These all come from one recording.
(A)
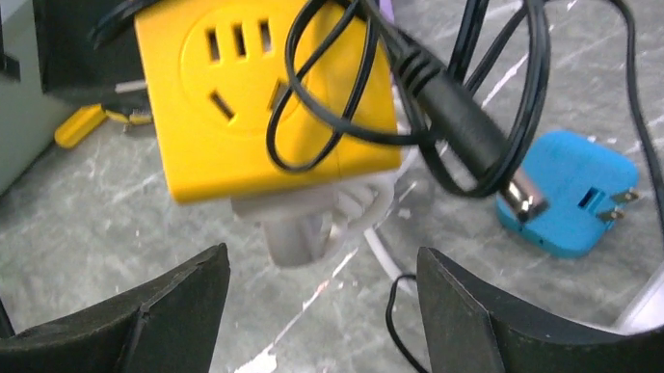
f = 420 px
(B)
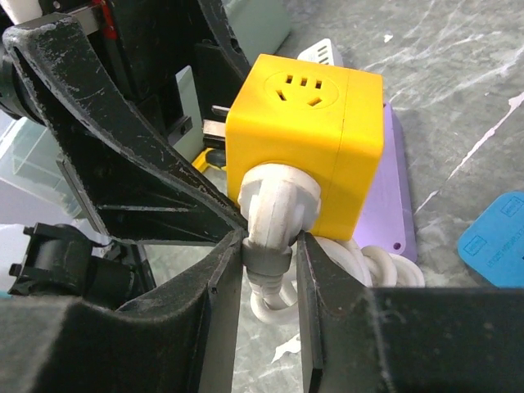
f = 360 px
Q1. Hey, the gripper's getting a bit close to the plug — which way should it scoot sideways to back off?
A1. left

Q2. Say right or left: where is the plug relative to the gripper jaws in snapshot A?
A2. right

